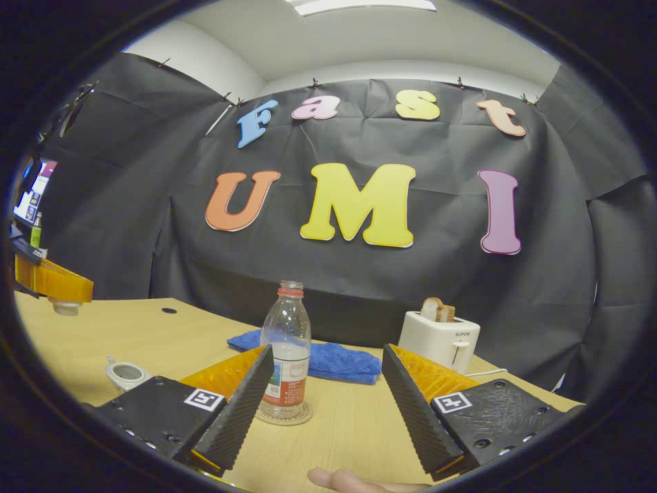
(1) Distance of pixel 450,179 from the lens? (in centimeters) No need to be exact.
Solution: Approx. 62 centimeters
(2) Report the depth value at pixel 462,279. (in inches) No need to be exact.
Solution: Approx. 22 inches
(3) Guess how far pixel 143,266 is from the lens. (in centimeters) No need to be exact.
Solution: Approx. 87 centimeters
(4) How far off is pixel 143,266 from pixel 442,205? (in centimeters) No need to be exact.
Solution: Approx. 140 centimeters
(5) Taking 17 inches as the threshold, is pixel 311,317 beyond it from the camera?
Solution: Yes
